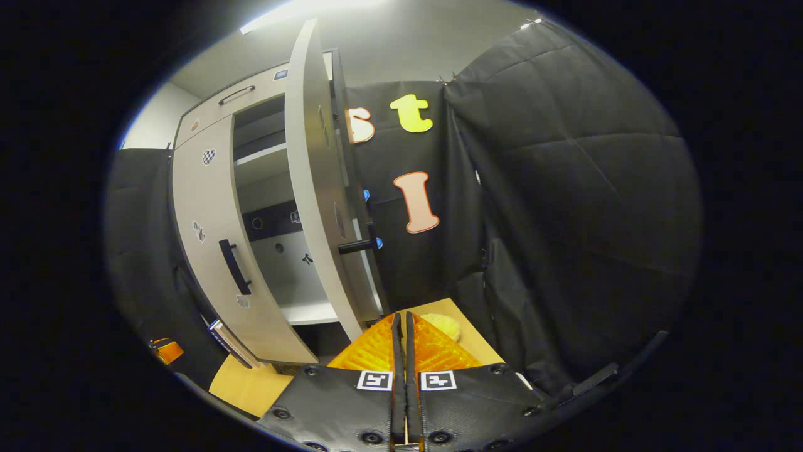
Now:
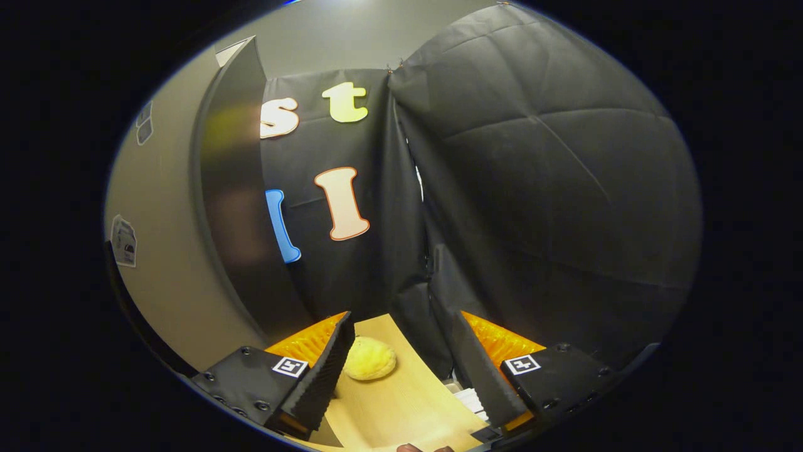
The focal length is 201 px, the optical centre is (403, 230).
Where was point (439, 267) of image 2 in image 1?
[494, 258]
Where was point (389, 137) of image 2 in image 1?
[452, 146]
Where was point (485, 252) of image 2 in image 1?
[534, 244]
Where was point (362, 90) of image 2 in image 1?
[425, 103]
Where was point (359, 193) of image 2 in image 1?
[431, 194]
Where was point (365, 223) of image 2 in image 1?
[435, 219]
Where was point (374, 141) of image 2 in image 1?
[439, 149]
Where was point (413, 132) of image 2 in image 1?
[474, 144]
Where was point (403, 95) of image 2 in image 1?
[461, 109]
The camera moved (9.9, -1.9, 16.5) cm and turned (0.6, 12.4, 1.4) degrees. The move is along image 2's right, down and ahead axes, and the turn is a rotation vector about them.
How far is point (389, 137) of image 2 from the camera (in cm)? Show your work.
In image 1: (452, 146)
Lens distortion: too large to triangulate
Depth ≈ 82.1 cm
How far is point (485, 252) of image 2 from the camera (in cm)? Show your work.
In image 1: (534, 244)
Lens distortion: too large to triangulate
Depth ≈ 60.3 cm
